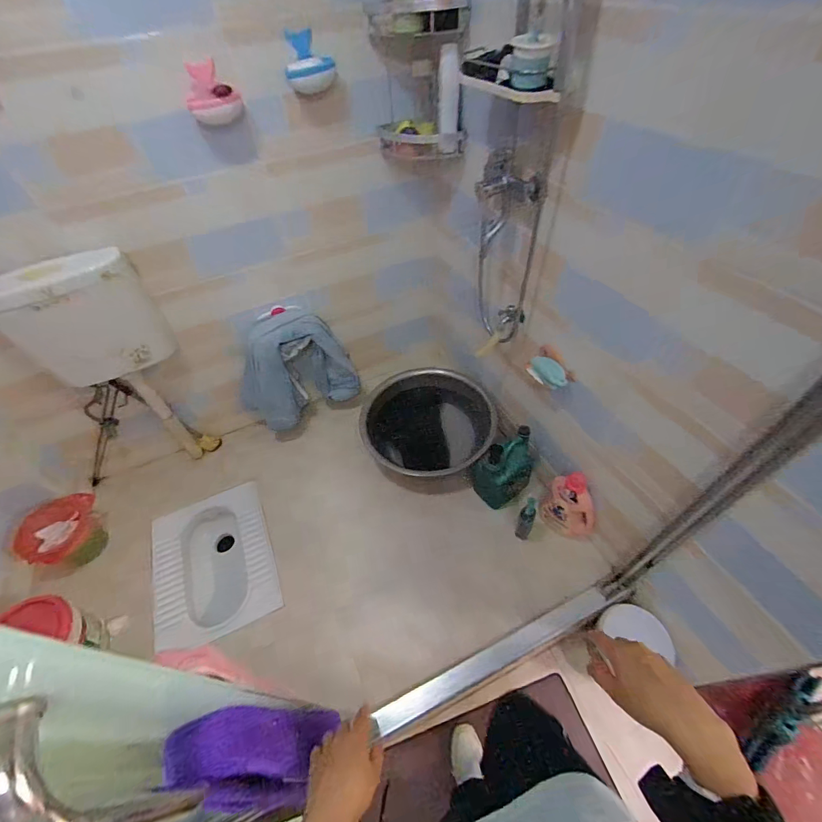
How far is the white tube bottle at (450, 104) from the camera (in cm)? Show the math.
Edge pixels: (449, 43), (447, 152)
Physical size ~ 31.3 cm
Apparent size = sqrt((449 - 447)**2 + (152 - 43)**2) = 109 px
Focal length ~ 390 px
Distance = focal length * physical size / apparent size = 390 * 31.3 / 109 = 112.0 cm
